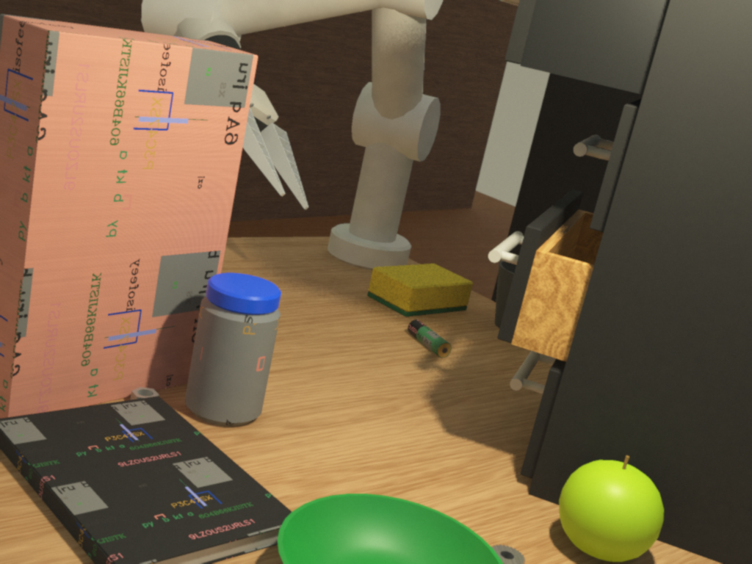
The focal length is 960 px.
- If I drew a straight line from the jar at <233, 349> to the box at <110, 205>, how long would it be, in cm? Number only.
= 14.4
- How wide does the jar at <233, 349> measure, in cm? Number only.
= 6.2
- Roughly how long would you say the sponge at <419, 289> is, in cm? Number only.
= 13.0
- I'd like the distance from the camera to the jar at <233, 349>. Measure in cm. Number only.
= 75.1
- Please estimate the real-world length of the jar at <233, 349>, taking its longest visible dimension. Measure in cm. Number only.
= 12.3
